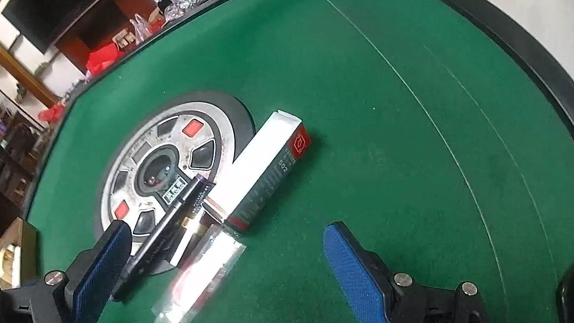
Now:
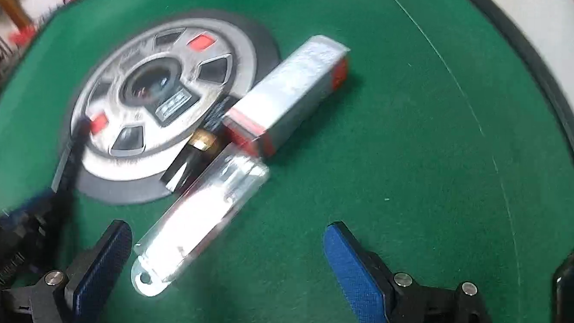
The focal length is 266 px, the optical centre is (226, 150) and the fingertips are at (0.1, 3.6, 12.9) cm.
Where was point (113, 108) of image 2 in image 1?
[131, 196]
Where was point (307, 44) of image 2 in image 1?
[269, 122]
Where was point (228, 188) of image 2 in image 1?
[214, 259]
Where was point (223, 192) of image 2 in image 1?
[210, 263]
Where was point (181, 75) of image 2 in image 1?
[179, 163]
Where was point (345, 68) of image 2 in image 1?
[304, 136]
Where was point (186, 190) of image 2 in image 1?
[185, 263]
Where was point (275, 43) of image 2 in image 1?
[251, 119]
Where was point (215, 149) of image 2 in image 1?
[202, 229]
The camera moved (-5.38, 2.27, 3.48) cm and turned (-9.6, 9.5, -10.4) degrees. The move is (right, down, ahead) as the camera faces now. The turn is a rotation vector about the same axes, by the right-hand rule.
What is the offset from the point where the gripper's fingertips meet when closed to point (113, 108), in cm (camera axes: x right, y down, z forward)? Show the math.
In image 1: (131, 196)
Lens distortion: small
With the camera's turn undone = (131, 196) rotated by (9.6, -9.5, 10.4) degrees = (76, 130)
Disparity in x = 76 - 113 = -37 px
Pixels from centre = 76 - 226 = -150 px
Depth = (focal length * move right - pixels from centre * move ahead) / disparity = (266 * (-5.38) - (-150) * 3.48) / (-37) = (-1431.08 - (-522)) / (-37) = -909.08 / (-37) = 24.6 cm
Right of the camera ~ -11.3 cm
Down from the camera ~ -4.1 cm
From the fingertips = (right, down, depth) - fingertips = (-11.3, -4.1, 24.6) - (0.1, 3.6, 12.9) = (-11.4, -7.7, 11.7) cm
Between the fingers? no
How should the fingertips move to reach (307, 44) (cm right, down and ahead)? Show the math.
In image 1: (269, 122)
Lens distortion: too large to triangulate
Depth ~ 17.4 cm
Right of the camera ~ 5.9 cm
Down from the camera ~ -7.6 cm
From the fingertips = (right, down, depth) - fingertips = (5.9, -7.6, 17.4) - (0.1, 3.6, 12.9) = (5.8, -11.2, 4.5) cm
Between the fingers? no
